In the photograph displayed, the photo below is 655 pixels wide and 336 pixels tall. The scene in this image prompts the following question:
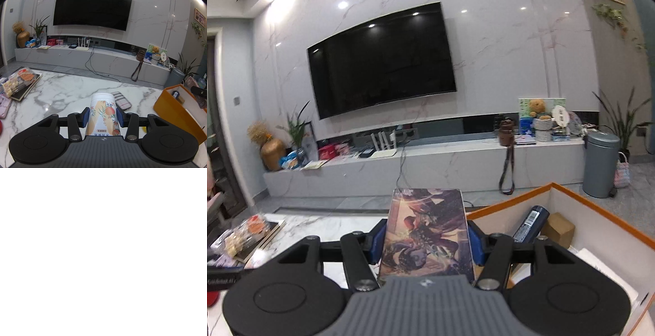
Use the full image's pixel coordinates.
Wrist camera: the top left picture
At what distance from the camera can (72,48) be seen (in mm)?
1369

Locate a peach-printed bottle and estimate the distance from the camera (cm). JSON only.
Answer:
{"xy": [102, 113], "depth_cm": 12.0}

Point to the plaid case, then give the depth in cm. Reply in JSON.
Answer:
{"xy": [121, 101], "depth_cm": 39.7}

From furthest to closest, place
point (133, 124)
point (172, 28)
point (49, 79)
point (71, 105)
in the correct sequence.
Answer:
point (172, 28), point (49, 79), point (71, 105), point (133, 124)

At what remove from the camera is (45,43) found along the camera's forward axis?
1448 millimetres

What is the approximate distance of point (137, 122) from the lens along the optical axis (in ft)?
0.261

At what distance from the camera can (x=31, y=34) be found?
138.4 centimetres

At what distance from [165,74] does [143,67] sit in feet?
1.431

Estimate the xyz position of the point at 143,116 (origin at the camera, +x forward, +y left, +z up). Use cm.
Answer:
(36.4, -16.5, -12.6)

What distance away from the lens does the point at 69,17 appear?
1156 millimetres

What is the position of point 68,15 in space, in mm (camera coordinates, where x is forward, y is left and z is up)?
(1133, 556, 1117)

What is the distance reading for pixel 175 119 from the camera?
0.290 meters

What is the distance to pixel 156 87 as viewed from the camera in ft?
4.589

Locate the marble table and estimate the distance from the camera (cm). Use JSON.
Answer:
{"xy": [62, 93], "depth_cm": 40.6}

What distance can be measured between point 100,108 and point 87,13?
150.9cm

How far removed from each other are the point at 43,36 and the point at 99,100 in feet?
6.415

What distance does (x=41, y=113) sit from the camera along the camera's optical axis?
0.965 feet

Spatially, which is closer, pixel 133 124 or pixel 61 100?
pixel 133 124

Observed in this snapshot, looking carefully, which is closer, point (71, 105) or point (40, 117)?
point (40, 117)

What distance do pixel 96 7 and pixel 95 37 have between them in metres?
0.518
